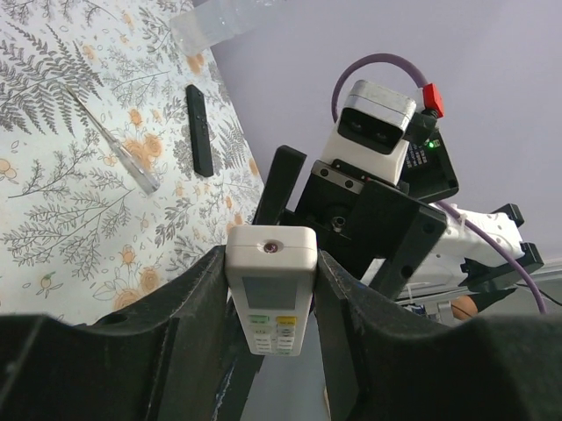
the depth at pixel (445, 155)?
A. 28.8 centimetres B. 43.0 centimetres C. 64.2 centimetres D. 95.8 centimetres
A
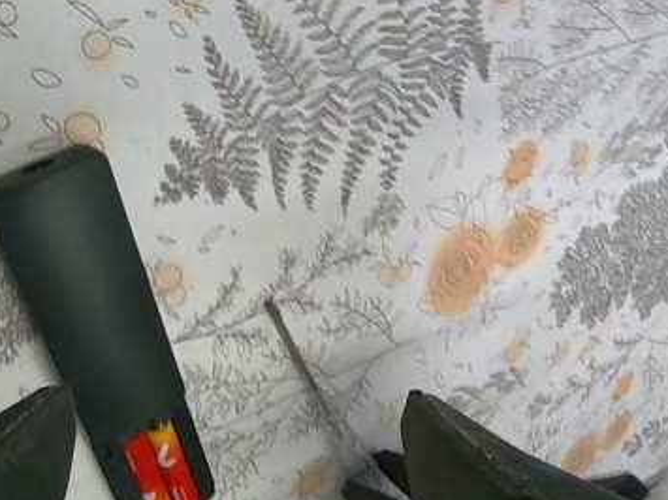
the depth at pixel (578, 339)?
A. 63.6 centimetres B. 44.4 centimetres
B
